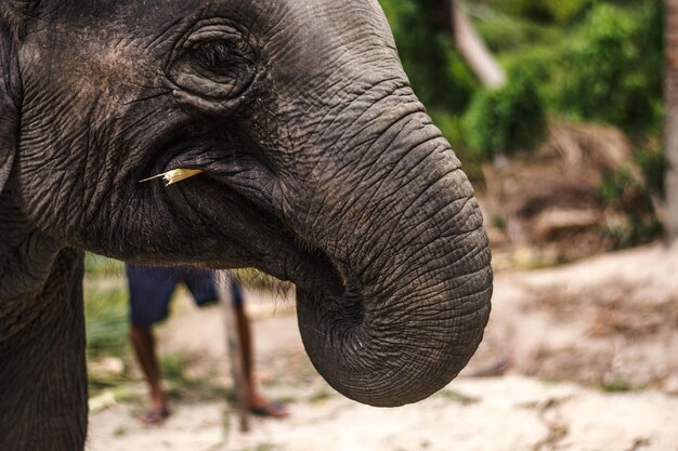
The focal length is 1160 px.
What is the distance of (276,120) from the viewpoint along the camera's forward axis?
7.63ft

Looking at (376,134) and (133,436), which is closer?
(376,134)

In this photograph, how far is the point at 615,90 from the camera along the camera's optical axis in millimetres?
10328

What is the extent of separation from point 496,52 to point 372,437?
12.7 metres

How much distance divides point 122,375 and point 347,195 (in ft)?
16.4

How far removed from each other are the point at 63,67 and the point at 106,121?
0.47 ft

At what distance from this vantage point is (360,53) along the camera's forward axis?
2293 mm

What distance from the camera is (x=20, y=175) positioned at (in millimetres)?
2566

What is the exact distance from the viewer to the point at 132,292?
6109mm

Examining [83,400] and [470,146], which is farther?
[470,146]

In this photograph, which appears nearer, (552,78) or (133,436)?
(133,436)

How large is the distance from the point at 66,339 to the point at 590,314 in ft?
15.5

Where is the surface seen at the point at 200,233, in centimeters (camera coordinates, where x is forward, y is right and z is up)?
(250, -30, -2)

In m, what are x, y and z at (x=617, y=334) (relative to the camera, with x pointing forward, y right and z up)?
(6.94, 1.67, -0.66)

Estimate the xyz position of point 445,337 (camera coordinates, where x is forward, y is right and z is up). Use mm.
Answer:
(2252, 208, -219)

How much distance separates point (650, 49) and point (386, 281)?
8.32m

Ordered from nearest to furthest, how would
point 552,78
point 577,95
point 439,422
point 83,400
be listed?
point 83,400 → point 439,422 → point 577,95 → point 552,78

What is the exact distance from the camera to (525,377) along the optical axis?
6375 millimetres

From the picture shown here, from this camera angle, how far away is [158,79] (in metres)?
2.39

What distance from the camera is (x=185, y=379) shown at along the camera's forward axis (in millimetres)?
6969

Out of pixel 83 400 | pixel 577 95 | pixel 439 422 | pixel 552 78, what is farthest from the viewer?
pixel 552 78

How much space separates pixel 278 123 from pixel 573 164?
27.3 ft

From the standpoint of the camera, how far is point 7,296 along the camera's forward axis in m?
2.88
